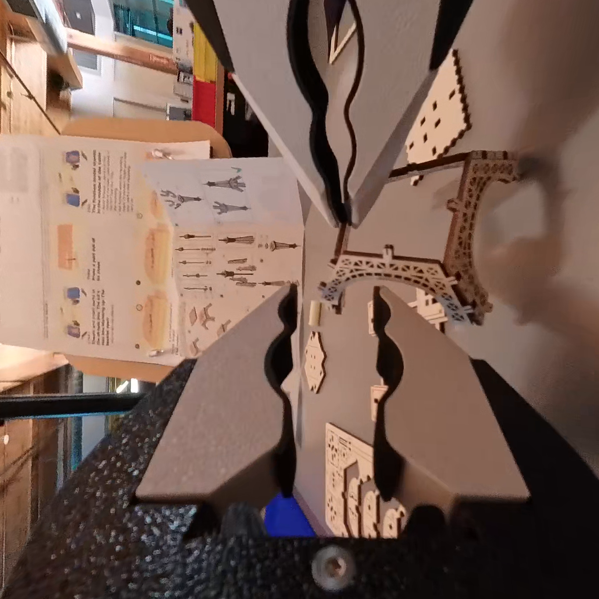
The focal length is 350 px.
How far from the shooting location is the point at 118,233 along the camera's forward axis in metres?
0.502

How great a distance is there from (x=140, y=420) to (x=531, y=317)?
0.131 m

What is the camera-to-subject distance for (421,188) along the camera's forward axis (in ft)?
0.654

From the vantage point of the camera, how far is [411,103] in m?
0.105

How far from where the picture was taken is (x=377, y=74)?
102 millimetres

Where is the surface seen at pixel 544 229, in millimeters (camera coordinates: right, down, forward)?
(90, -25, 122)

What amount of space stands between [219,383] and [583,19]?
6.42 inches

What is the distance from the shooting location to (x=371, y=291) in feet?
0.830

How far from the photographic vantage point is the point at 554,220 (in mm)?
118

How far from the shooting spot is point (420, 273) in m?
0.117

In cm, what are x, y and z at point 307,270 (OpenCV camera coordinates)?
(1.3, -3.1, 40.9)

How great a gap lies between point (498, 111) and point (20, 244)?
23.95 inches

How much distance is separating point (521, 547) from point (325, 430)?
11.42 inches

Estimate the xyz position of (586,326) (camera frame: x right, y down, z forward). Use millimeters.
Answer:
(93, 9, 104)

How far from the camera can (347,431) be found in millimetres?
277

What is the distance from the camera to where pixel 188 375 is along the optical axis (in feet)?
0.300

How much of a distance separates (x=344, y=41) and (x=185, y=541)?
38.0 centimetres
